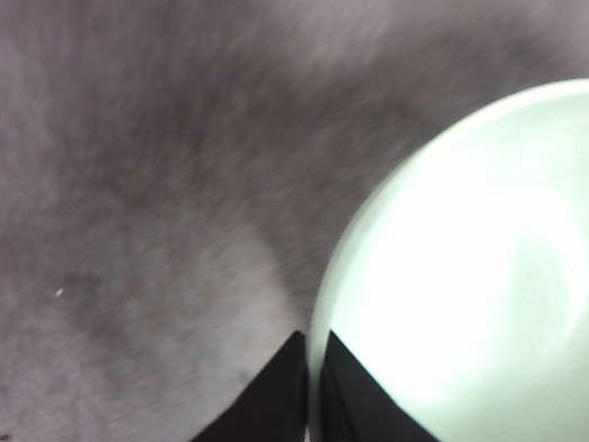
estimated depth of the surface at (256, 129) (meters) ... 0.163
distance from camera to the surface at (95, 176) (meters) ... 0.157
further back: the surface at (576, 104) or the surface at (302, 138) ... surface at (302, 138)
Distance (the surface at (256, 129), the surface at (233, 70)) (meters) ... 0.019
